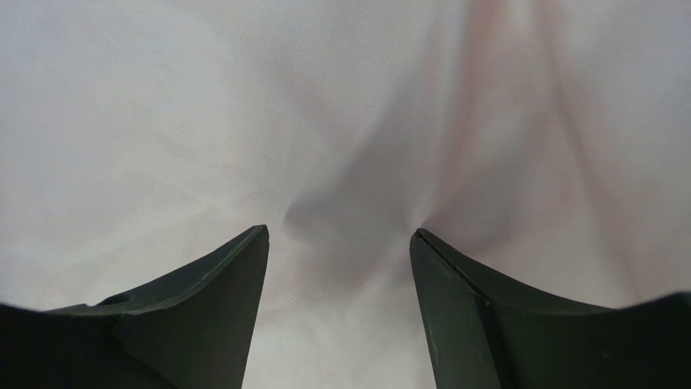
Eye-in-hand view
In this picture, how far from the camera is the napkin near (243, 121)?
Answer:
0.158 meters.
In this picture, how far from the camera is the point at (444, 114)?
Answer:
0.135 meters.
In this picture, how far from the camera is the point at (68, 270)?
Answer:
0.216 meters.
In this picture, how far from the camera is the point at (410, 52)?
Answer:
0.133 meters.
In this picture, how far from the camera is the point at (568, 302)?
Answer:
0.073 meters.
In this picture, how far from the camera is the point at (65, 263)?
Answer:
0.216 meters.
